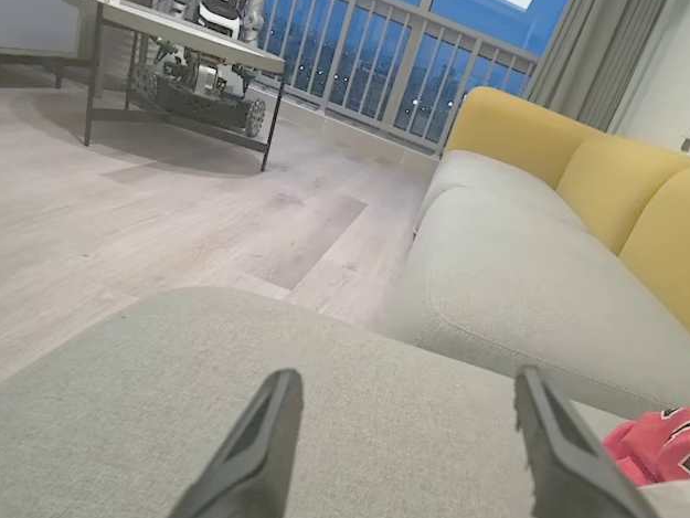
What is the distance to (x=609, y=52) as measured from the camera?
3443mm

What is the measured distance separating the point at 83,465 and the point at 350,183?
261.3 cm

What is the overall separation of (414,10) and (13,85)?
2480 mm

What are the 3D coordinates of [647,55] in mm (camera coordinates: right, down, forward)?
(1829, -1234, 3248)

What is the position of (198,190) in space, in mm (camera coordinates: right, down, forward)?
(-498, -229, 1977)

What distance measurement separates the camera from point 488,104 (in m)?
2.897

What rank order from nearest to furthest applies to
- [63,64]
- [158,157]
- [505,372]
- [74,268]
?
[505,372] → [74,268] → [158,157] → [63,64]

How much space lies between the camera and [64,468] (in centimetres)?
27.7

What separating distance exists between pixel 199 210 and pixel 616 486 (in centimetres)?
179.5

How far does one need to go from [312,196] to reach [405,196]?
0.771 meters

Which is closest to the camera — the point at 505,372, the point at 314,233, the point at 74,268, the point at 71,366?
the point at 71,366

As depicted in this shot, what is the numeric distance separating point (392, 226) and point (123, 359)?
1997 mm

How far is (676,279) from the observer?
3.967 ft

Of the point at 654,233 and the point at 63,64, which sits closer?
the point at 654,233

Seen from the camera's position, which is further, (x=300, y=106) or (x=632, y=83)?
(x=300, y=106)

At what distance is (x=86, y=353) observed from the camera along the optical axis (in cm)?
38.7

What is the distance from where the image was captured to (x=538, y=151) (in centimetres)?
279.7

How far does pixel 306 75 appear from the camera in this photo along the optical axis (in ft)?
13.563

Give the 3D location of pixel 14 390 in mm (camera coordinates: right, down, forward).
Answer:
(-198, 80, 336)

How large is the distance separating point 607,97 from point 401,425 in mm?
3718

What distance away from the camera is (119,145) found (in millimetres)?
2195

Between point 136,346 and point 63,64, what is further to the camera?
point 63,64

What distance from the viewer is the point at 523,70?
148.41 inches
